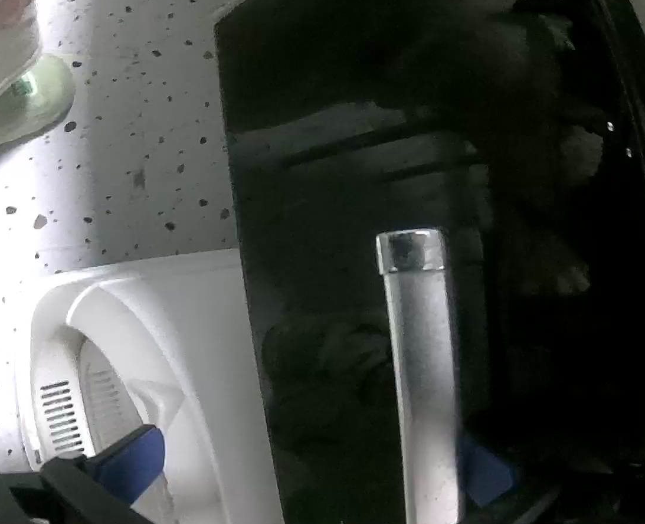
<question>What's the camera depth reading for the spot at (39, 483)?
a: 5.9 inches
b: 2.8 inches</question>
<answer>b</answer>
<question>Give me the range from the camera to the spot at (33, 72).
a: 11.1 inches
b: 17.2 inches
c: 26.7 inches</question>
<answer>b</answer>
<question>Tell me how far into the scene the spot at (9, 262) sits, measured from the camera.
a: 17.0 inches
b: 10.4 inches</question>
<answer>a</answer>
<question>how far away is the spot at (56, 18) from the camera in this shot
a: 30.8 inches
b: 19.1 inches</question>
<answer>b</answer>
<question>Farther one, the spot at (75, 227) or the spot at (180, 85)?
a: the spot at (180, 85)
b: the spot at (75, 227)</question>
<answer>a</answer>
